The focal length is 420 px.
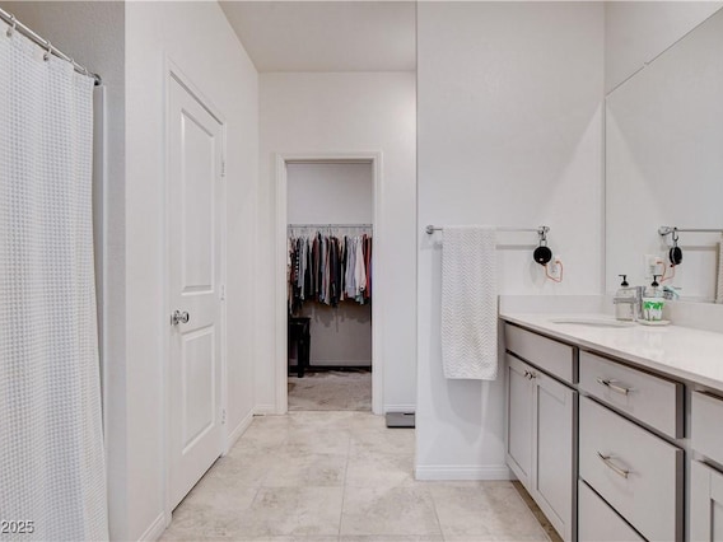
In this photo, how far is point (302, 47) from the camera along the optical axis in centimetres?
297

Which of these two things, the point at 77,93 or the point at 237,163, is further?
the point at 237,163

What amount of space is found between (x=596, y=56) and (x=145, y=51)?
2193 millimetres

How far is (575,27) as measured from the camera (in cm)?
224

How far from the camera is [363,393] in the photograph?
4.00m

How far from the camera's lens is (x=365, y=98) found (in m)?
3.32

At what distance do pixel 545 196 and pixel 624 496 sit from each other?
5.00 ft

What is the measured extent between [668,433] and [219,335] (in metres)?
2.20

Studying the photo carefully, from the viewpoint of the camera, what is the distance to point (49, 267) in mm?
1277

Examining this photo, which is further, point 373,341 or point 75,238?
point 373,341

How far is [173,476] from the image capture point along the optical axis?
1.94 m

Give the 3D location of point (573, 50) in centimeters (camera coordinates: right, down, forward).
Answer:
(113, -118, 224)

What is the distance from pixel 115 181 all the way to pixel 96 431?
2.86ft

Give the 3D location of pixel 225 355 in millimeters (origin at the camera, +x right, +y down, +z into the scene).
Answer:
(-828, 517, 2604)

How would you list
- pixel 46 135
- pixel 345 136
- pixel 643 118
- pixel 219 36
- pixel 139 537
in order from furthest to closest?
pixel 345 136 > pixel 219 36 > pixel 643 118 > pixel 139 537 > pixel 46 135

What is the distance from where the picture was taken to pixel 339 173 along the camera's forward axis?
521 centimetres

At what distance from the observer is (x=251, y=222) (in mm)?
3172

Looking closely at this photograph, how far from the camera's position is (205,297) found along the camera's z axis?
90.9 inches

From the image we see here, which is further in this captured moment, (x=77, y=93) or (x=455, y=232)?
(x=455, y=232)

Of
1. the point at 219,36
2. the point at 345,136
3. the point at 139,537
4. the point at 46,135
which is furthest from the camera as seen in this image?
the point at 345,136

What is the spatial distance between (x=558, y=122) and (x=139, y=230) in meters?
2.10

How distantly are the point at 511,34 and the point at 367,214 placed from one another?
3.06m

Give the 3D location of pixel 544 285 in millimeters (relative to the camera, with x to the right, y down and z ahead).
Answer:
(980, 78, 2252)
